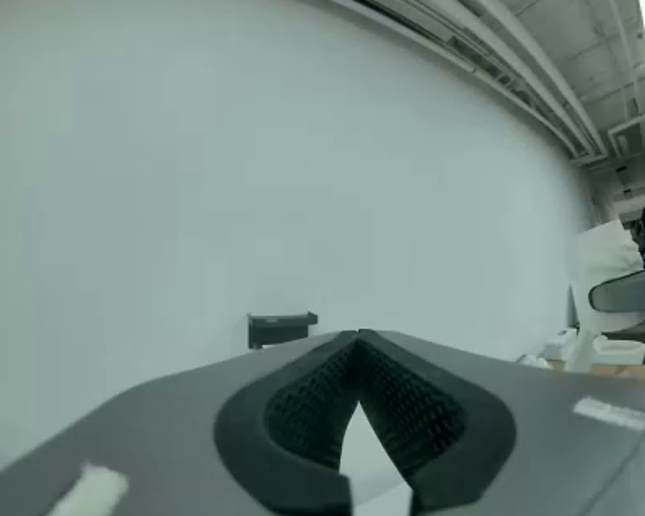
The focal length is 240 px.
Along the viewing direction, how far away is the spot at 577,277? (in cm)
178.3 centimetres
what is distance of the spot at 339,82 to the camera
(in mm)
825 millimetres
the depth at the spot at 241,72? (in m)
0.680 metres
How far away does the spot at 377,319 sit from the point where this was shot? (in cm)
82.1 centimetres
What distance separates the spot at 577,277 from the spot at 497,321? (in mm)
1812 millimetres
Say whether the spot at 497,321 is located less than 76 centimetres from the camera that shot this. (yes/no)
no
